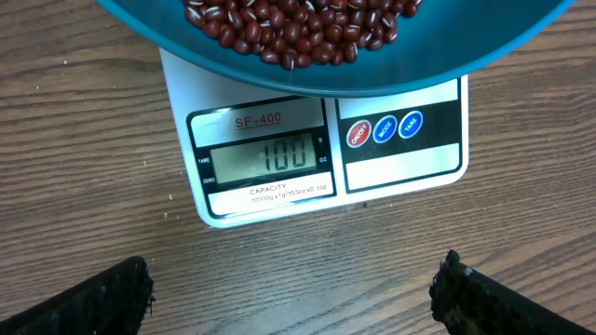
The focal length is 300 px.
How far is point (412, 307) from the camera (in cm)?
19.4
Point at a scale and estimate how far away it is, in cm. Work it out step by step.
Pixel: (291, 154)
Opposite edges: (179, 137), (466, 163)
Apparent size = sqrt((466 - 179)^2 + (163 - 137)^2) = 288 px
Actual size ≈ 15.5 cm
Distance from the camera = focal length * actual size / apparent size = 300 * 15.5 / 288 = 16.1 cm
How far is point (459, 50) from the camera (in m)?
0.088
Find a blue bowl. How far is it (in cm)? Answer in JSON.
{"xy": [462, 33], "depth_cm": 10.0}
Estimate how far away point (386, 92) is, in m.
0.073
